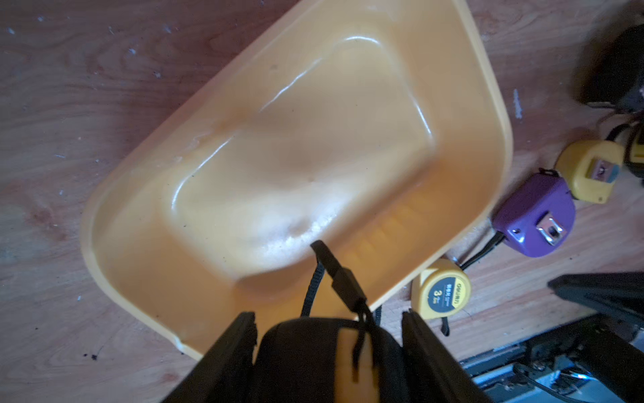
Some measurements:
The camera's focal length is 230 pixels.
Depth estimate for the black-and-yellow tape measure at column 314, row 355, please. Close to 70 mm.
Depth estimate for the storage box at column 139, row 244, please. Close to 153 mm.
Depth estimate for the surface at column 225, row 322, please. Close to 176 mm.
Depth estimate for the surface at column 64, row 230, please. Close to 173 mm.
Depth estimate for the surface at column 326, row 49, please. Close to 169 mm.
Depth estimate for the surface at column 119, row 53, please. Close to 148 mm.
